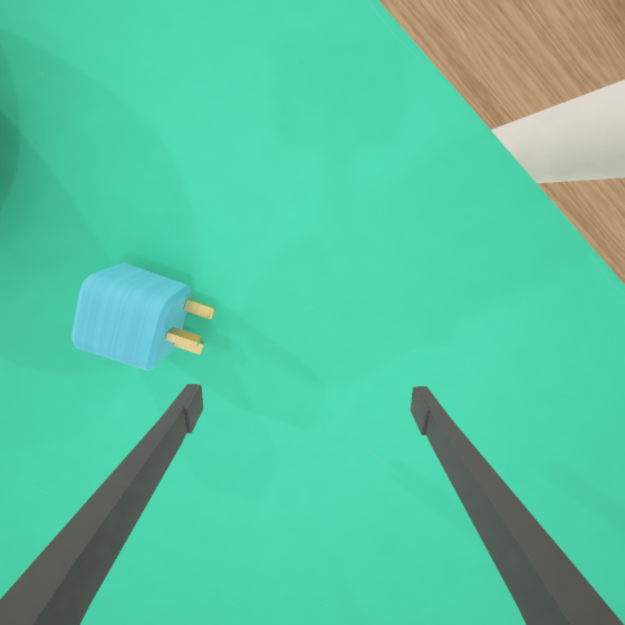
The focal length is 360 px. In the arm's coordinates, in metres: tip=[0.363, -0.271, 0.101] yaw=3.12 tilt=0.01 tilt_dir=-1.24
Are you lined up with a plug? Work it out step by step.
Plug: at (135, 316)
Going straight down, the gripper lands at: (308, 348)
Gap right in the image ≈ -0.078 m
Gap up in the image ≈ 0.032 m
Image right, in the arm's axes = (cos(yaw), sin(yaw)) = (cos(3.12), sin(3.12)) = (-1.000, 0.022)
Image up, in the arm's axes = (-sin(yaw), cos(yaw)) = (-0.022, -1.000)
Move = gap right × image right + gap up × image up = -0.078 × (-1.000, 0.022) + 0.032 × (-0.022, -1.000) = (0.077, -0.034) m
Goal = tip + move = (0.363, -0.271) + (0.077, -0.034) = (0.440, -0.305) m
Distance to move = √(0.077² + (-0.034)²) = 0.084 m
Lined up (within 0.02 m)? 0.084 ≥ 0.02, so no
